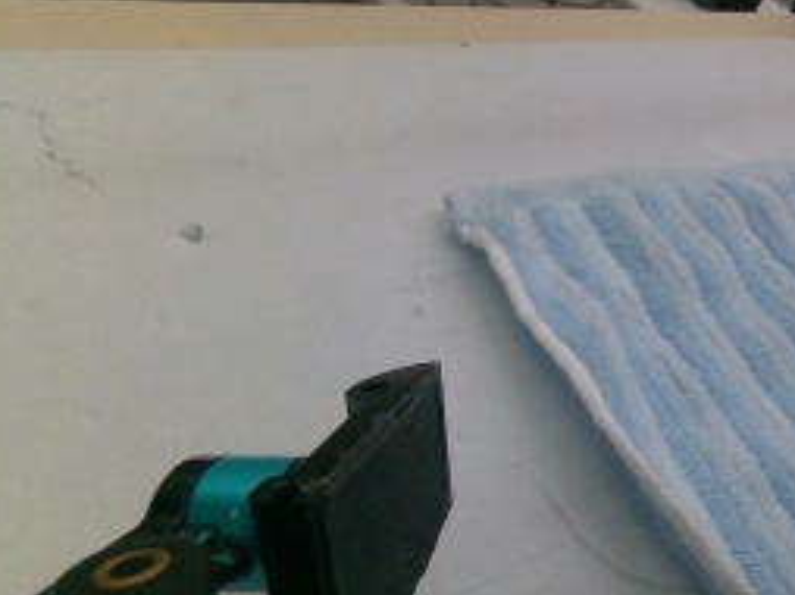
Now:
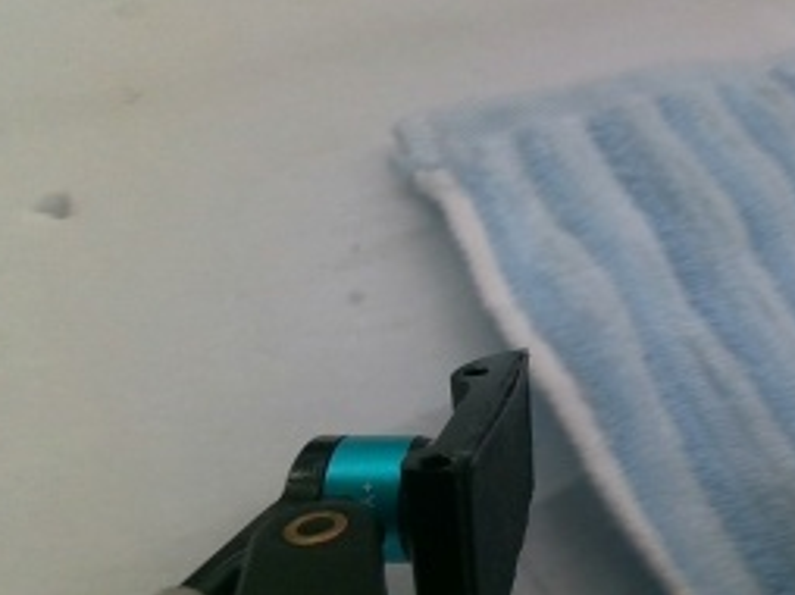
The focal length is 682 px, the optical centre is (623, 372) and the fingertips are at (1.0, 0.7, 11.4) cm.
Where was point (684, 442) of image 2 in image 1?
[657, 420]
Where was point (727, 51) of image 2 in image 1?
[683, 164]
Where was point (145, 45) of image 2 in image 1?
[250, 125]
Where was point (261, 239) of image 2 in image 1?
[346, 267]
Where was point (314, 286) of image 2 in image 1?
[387, 301]
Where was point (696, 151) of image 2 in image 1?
[663, 230]
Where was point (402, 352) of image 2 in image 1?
[452, 349]
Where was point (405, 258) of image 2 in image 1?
[452, 288]
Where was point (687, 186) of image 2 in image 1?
[656, 252]
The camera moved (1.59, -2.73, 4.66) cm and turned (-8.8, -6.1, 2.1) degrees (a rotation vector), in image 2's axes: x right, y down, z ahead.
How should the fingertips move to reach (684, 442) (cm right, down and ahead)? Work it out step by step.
Match in image 1: (657, 420)
Lens distortion: small
With the camera's turn undone = (657, 420) rotated by (8.8, 6.1, -2.1) degrees = (730, 312)
Parallax in y = 312 - 442 = -130 px
Pixels from centre = 312 - 372 = -60 px
Depth = (focal length × move down - pixels from centre × move ahead) / parallax = (682 × (-2.73) - (-60) × 4.66) / (-130) = (-1861.86 - (-279.6)) / (-130) = -1582.26 / (-130) = 12.2 cm
Right of the camera = (x - centre x) × depth / focal length = (684 - 623) × 12.2 / 682 = 1.1 cm
Down from the camera = (y - centre y) × depth / focal length = (442 - 372) × 12.2 / 682 = 1.3 cm
From the fingertips = (right, down, depth) - fingertips = (1.1, 1.3, 12.2) - (1.0, 0.7, 11.4) = (0.1, 0.6, 0.8) cm
Would the fingertips close on that exact spot? maybe
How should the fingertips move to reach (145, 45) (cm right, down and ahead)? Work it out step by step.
Match in image 1: (250, 125)
Lens distortion: small
With the camera's turn undone = (250, 125) rotated by (8.8, 6.1, -2.1) degrees = (308, 29)
Parallax in x = 308 - 145 = 163 px
Pixels from centre = 308 - 623 = -315 px
Depth = (focal length × move right - pixels from centre × move ahead) / parallax = (682 × 1.59 - (-315) × 4.66) / 163 = (1084.38 - (-1467.9)) / 163 = 2552.28 / 163 = 15.7 cm
Right of the camera ≈ -11.2 cm
Down from the camera ≈ -7.6 cm
From the fingertips = (right, down, depth) - fingertips = (-11.2, -7.6, 15.7) - (1.0, 0.7, 11.4) = (-12.2, -8.3, 4.3) cm
Would the fingertips close on that exact spot? no
